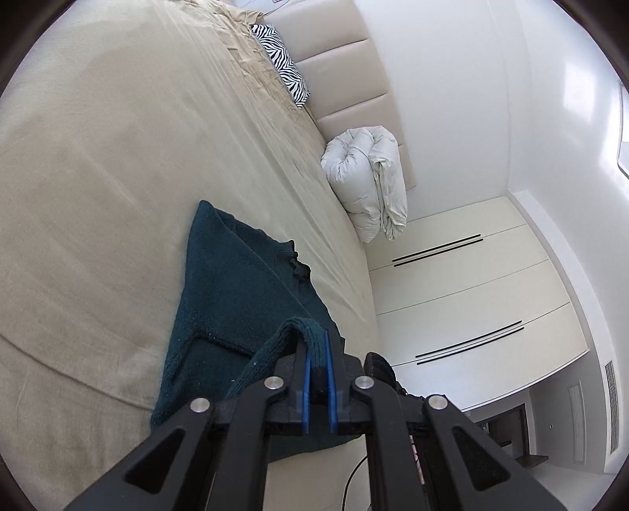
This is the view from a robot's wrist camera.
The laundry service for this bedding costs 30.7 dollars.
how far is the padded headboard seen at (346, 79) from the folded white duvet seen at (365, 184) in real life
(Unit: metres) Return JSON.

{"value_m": 0.80}

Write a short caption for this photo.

A gripper grasps a dark teal garment on a neatly covered bed in a pale bedroom.

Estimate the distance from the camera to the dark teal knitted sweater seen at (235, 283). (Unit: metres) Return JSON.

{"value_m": 0.29}

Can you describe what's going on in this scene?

A black gripper is holding part of a dark teal cloth garment that lies on a bed with a beige sheet. Toward the padded headboard there are a black-and-white patterned pillow and a bundled white duvet. Pale wardrobe doors and white walls are visible beyond the bed.

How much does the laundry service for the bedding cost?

The laundry service costs 30.7 dollars.

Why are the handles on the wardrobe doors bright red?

The handles on the wardrobe doors are actually black, not red.

